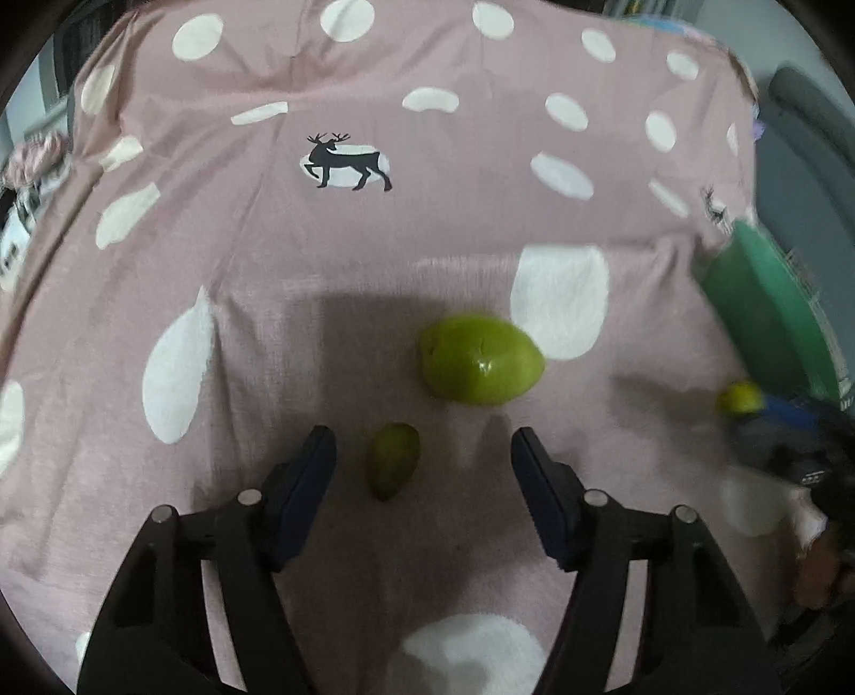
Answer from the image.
Is the larger light green fruit at (476, 360) over 3 inches across?
a. Yes
b. No
b
in this photo, which way does the larger light green fruit at (476, 360) have to slide to end up at the pink spotted cloth at (203, 305): right or left?
a. right
b. left
b
